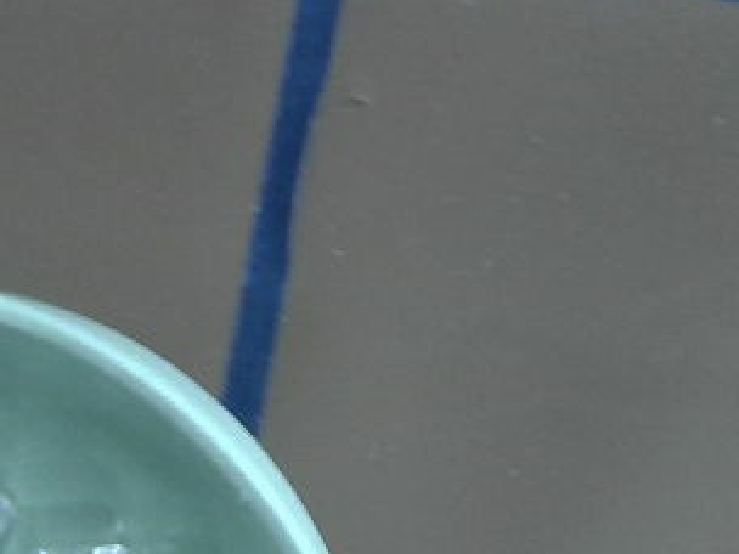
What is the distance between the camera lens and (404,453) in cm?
24.8

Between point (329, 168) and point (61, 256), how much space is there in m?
0.06

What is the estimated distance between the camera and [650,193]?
239mm

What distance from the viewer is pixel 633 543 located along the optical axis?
0.25 meters

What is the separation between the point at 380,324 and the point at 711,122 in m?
0.08

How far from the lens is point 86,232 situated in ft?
0.81

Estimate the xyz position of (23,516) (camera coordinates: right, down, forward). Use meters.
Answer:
(-0.058, 0.040, 0.189)

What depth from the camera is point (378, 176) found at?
0.24m

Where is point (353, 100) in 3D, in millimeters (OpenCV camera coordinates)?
(-3, -38, 239)

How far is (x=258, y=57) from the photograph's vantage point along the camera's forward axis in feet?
0.78

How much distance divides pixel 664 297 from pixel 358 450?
0.237ft

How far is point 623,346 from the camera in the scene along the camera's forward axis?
0.799 feet

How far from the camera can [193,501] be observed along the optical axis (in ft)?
0.63

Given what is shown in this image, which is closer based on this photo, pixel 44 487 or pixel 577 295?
pixel 44 487

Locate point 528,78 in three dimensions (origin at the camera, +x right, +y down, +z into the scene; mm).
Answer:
(33, -42, 237)

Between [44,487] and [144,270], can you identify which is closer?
[44,487]

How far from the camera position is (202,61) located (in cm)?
24.0

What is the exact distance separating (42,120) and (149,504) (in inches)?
3.75

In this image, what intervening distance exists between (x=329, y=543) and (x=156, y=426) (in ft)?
0.24

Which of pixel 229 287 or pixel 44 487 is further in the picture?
pixel 229 287

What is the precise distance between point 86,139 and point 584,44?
0.11 m
